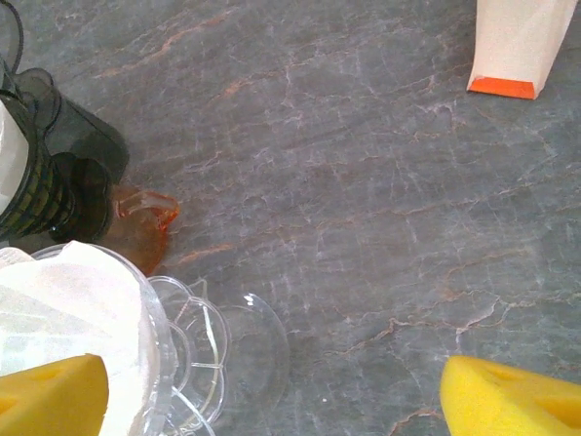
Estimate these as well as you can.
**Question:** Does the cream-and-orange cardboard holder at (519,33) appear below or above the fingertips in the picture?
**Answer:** above

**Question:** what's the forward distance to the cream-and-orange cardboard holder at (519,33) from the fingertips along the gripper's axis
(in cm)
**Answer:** 30.3 cm

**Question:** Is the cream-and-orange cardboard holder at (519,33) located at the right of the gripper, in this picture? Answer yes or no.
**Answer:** yes

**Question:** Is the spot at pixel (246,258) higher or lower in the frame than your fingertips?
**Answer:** higher

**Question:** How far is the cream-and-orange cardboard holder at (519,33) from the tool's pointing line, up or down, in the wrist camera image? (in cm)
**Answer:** up: 8.3 cm

